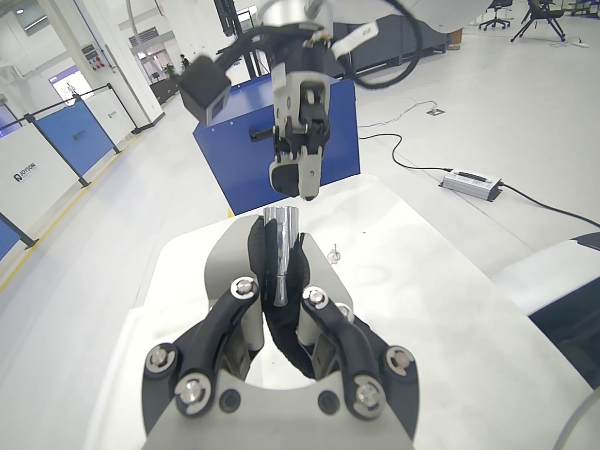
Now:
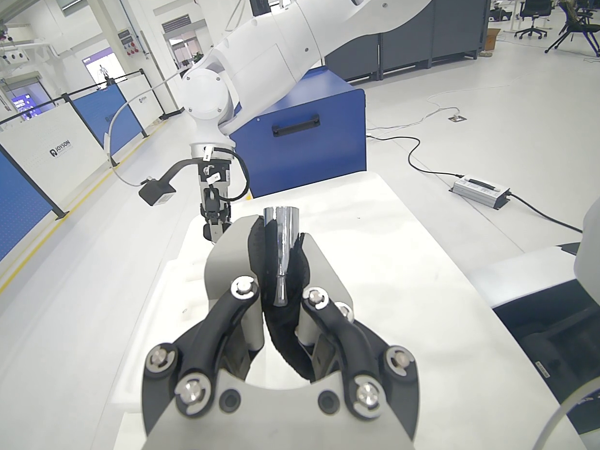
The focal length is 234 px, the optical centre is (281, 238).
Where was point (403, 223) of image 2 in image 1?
[420, 235]
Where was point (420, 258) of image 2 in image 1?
[452, 281]
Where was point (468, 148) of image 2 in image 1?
[451, 141]
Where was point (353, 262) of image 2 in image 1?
[368, 293]
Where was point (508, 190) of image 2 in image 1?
[499, 181]
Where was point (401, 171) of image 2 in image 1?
[388, 169]
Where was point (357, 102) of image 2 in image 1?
[347, 97]
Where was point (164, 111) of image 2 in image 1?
[136, 125]
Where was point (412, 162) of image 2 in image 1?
[397, 159]
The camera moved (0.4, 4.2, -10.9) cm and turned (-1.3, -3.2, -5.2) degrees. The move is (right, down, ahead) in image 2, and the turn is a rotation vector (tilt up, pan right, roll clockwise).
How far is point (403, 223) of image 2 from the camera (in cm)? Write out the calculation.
In image 1: (420, 235)
Lens distortion: small
With the camera's turn undone = (420, 235) rotated by (1.3, 3.2, 5.2) degrees = (438, 243)
Parallax in x = 438 − 403 = 35 px
Pixels from centre = 438 − 281 = 157 px
Depth = (focal length × move right − pixels from centre × move ahead) / parallax = (234 × 0.4 − 157 × (-10.9)) / 35 = (93.6 − (-1711.3)) / 35 = 1804.9 / 35 = 51.6 cm
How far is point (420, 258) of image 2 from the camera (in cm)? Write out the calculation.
In image 1: (452, 281)
Lens distortion: too large to triangulate
Depth ≈ 43.3 cm
